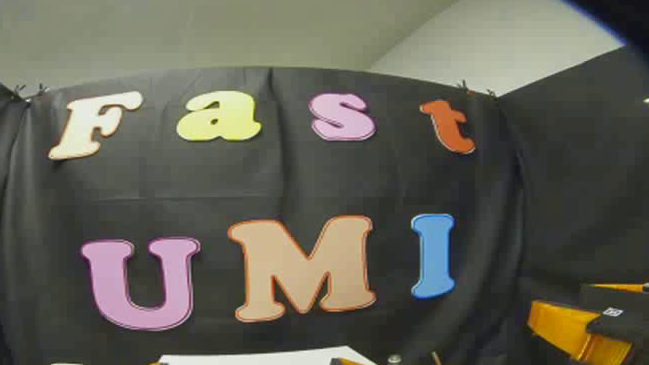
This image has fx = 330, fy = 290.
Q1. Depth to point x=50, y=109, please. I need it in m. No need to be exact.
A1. 0.59 metres

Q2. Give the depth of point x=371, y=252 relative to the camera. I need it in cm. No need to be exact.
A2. 69 centimetres

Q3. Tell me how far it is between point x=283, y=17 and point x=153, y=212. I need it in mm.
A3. 914 millimetres

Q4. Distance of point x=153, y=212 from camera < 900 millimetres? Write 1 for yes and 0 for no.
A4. 1

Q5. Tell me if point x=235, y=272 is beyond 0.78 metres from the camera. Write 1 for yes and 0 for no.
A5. 0

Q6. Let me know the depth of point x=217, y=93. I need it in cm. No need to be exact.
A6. 71 centimetres

